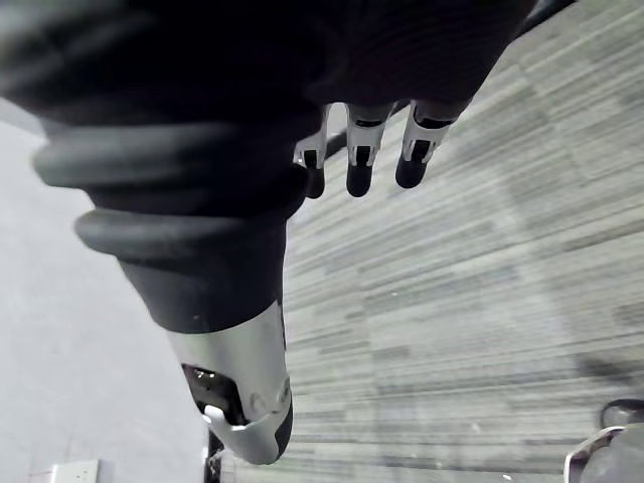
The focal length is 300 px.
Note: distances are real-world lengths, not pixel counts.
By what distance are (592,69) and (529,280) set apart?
0.390 m

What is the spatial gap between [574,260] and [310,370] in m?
0.592

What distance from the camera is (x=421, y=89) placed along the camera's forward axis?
2.56 inches

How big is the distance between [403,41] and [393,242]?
0.674 metres

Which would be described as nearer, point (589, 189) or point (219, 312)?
point (219, 312)

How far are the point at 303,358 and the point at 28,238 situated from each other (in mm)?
728

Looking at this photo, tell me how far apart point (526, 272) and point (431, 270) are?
162 mm

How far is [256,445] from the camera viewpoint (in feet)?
0.354

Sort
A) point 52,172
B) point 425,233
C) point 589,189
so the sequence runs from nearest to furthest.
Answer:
point 52,172 < point 589,189 < point 425,233

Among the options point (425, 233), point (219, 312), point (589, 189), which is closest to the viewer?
point (219, 312)

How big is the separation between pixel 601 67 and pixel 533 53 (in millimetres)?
127

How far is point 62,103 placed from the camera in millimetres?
37

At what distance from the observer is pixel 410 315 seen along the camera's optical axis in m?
0.632

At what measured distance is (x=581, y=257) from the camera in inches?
18.63

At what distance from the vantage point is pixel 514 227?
54.5cm

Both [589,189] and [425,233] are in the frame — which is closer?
[589,189]

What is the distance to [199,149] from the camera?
0.046 meters

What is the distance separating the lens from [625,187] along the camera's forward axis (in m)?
0.458

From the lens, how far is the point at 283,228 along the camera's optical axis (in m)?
0.075

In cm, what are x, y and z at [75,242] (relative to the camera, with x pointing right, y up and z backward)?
(-62.2, 2.9, -78.5)

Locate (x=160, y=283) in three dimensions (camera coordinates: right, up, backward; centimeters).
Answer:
(-3.1, -0.6, -6.2)

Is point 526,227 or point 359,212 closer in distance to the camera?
point 526,227

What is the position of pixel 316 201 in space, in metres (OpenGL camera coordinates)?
(0.004, 0.156, -0.918)
